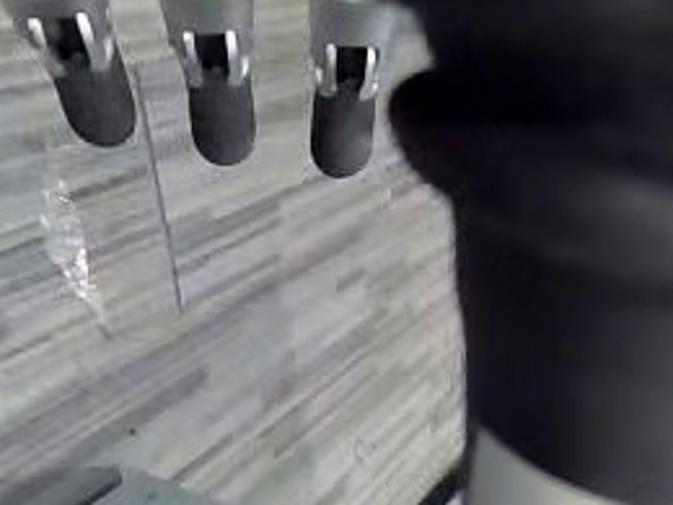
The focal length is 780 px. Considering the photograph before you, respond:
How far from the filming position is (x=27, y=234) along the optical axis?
0.787 metres

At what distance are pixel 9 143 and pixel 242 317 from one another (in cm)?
41.8

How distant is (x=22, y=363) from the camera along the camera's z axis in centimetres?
80.0

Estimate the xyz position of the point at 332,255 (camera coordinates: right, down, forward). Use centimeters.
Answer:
(-0.8, 0.6, 124.7)

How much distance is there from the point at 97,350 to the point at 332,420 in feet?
1.760

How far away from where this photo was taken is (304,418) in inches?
48.53

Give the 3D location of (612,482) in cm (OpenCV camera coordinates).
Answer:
(2.4, 2.0, 6.8)

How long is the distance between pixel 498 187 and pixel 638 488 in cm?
3.0

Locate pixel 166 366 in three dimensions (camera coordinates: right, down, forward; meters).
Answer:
(-0.214, 0.144, 0.970)

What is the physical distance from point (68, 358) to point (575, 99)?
86.0cm

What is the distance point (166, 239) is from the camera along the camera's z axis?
3.102ft

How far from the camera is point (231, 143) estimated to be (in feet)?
0.611

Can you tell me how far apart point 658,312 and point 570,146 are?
1.4cm

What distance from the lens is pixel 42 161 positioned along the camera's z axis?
795 mm

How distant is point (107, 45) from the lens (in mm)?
158

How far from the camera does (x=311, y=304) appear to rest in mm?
1216

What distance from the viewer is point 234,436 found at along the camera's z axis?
43.06 inches
